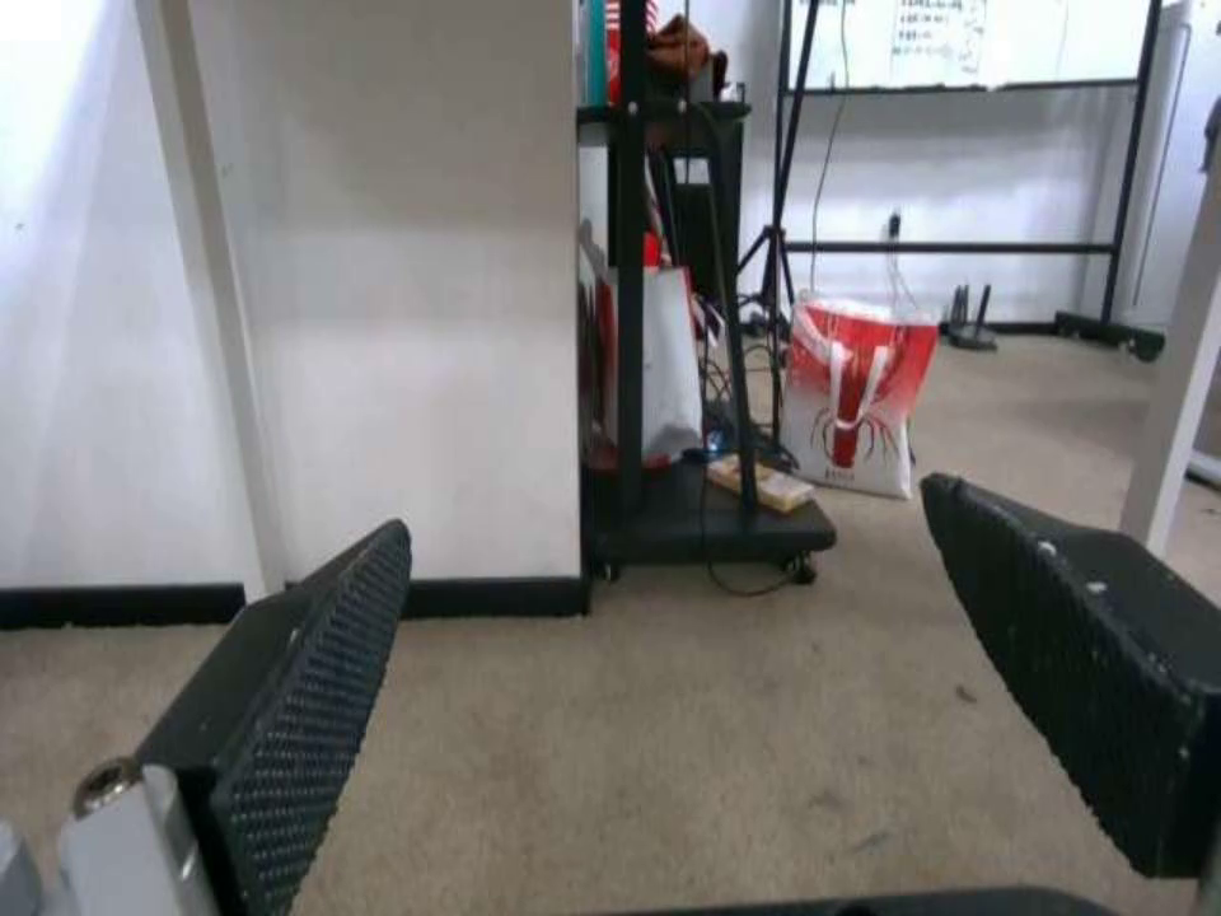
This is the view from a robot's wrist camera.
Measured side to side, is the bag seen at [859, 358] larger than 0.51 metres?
No
